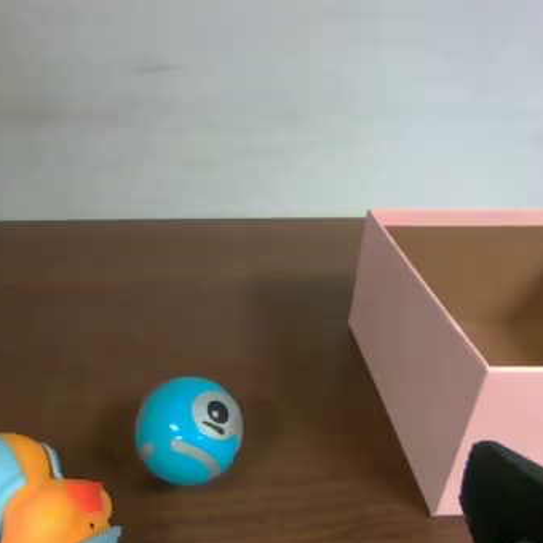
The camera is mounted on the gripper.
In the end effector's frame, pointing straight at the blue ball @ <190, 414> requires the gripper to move down.
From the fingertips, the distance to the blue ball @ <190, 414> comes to 17.0 cm.
